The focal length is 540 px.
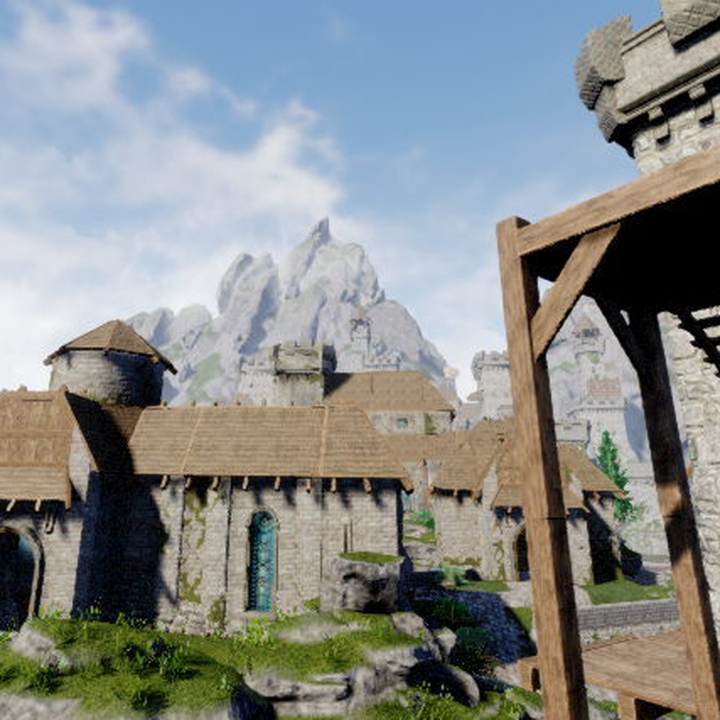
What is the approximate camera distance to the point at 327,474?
22.2 m

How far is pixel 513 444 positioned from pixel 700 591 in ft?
110

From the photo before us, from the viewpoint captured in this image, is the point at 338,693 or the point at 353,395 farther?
the point at 353,395

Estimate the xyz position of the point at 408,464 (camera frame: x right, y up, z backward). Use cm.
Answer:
(483, -1139, -6090)

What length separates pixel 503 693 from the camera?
67.5 feet

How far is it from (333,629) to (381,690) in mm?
2118

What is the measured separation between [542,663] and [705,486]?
33.2 ft

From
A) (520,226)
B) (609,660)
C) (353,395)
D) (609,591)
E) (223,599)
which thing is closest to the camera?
(520,226)

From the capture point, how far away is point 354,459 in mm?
22736

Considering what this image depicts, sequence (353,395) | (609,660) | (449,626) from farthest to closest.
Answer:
(353,395) → (449,626) → (609,660)

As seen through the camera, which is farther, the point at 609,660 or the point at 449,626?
the point at 449,626

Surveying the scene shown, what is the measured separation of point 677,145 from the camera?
1534 centimetres

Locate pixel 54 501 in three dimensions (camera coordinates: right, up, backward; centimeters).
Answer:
(-1206, -558, -2012)

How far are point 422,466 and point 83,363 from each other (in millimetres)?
40848

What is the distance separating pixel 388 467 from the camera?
880 inches

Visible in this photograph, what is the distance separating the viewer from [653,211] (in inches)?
209

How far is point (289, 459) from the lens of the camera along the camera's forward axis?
22.9 meters

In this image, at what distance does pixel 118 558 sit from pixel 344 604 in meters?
10.6

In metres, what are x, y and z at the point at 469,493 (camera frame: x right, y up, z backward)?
(7.83, -9.95, -42.47)

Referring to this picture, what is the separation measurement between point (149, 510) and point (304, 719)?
11.5m

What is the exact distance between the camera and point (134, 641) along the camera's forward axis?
14890mm

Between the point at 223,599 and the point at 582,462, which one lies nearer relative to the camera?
the point at 223,599

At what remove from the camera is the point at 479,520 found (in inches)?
1644
